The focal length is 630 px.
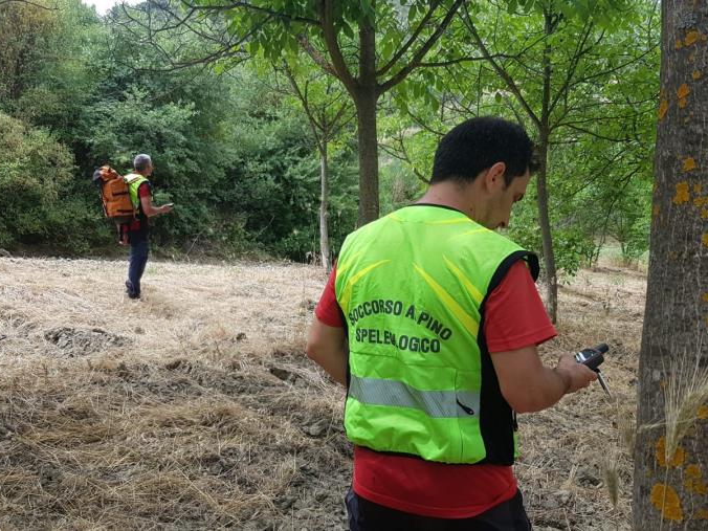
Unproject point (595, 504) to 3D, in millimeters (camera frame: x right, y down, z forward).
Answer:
(1277, 1262, 3326)

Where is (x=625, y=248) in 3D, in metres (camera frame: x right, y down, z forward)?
(8.33, -0.51, 19.27)

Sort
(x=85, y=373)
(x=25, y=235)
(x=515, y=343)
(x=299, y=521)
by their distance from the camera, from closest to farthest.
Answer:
1. (x=515, y=343)
2. (x=299, y=521)
3. (x=85, y=373)
4. (x=25, y=235)

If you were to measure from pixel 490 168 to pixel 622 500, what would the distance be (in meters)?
2.59

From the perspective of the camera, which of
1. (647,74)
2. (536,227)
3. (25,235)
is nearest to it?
(647,74)

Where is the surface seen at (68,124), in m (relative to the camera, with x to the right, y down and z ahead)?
(-9.69, -4.81, 21.58)

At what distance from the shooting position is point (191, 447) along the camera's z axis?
3.66 meters

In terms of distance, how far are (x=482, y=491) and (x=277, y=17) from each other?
11.8ft

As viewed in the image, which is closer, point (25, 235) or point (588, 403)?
point (588, 403)

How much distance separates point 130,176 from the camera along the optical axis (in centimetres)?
775

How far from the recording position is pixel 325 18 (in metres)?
4.00

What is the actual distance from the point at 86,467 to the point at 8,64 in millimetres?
21183

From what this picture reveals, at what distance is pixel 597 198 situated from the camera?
9.44 m

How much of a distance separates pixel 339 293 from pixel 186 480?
6.73ft

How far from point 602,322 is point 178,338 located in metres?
6.00

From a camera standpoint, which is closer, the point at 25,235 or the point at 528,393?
the point at 528,393

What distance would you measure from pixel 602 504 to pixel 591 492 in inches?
4.7

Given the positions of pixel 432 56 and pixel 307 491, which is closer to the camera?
pixel 307 491

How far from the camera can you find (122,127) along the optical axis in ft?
70.6

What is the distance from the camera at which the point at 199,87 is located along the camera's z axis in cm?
2324

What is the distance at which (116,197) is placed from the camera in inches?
299

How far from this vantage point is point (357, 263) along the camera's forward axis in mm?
1652

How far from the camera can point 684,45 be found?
161 cm
